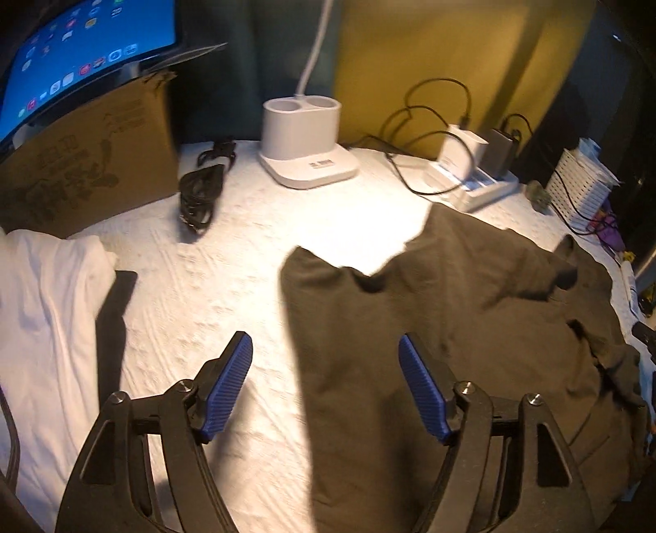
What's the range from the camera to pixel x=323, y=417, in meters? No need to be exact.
0.11 m
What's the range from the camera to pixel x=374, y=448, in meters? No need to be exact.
0.11 m
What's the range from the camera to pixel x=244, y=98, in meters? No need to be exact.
0.24 m
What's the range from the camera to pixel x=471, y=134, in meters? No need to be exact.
0.22 m
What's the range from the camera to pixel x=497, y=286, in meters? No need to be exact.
0.18 m
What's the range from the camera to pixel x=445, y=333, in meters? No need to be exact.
0.14 m
